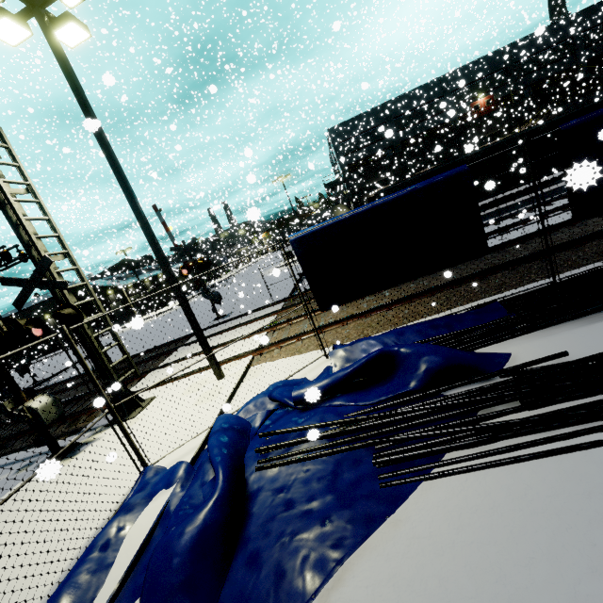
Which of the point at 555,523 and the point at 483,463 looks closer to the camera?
the point at 555,523

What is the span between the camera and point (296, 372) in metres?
7.22

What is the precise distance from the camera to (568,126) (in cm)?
578

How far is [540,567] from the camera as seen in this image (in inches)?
95.9

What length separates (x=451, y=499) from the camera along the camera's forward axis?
3.21 meters

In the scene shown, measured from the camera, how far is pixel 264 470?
4590 millimetres

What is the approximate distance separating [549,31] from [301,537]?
59.6 m

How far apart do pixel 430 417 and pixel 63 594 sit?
500 centimetres

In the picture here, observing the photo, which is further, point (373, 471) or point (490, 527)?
point (373, 471)

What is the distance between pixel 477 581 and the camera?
2.51m

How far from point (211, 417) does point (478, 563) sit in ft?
17.9

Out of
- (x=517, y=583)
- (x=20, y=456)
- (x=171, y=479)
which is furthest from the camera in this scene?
(x=20, y=456)

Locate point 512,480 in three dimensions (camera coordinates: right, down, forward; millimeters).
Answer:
(2206, 1870, 3158)

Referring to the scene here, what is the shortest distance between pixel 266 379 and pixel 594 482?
6.31m

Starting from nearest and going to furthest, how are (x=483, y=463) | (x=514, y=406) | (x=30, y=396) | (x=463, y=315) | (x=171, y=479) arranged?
1. (x=483, y=463)
2. (x=514, y=406)
3. (x=171, y=479)
4. (x=463, y=315)
5. (x=30, y=396)

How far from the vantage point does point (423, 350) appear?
513cm

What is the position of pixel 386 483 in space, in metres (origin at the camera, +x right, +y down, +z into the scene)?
(1.03, 2.20, 3.63)

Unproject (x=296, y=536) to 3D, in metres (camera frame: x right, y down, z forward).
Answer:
(-0.06, 2.68, 3.44)

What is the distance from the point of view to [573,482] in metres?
2.93

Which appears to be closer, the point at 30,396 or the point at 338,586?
the point at 338,586

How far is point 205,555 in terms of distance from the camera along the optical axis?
3.36 meters

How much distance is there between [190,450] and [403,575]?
4322mm

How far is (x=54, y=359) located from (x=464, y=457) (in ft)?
164
